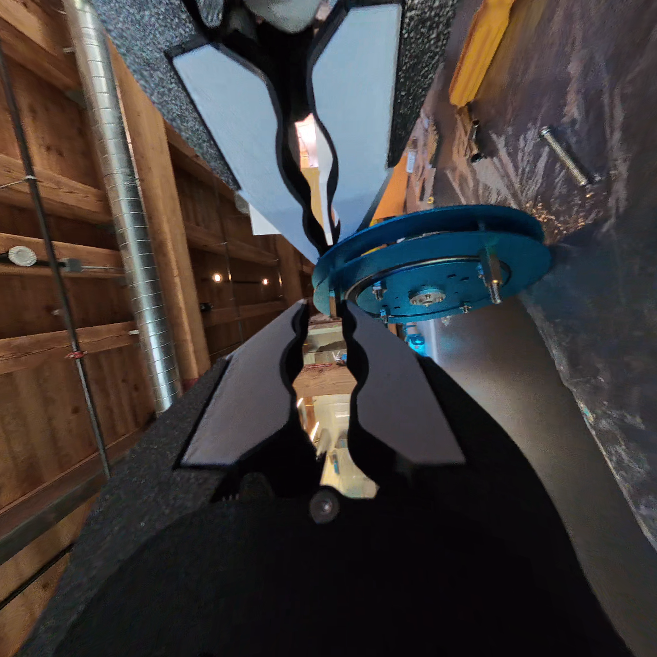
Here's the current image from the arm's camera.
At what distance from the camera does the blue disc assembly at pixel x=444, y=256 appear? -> Around 4.7 in.
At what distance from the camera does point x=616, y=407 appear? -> Around 4.0 in.
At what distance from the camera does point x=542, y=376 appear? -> Around 5.7 in.
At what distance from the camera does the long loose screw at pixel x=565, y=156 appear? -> Around 4.4 in.
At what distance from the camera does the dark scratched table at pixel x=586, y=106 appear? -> Around 3.9 in.
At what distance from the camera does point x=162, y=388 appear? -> Around 104.2 in.
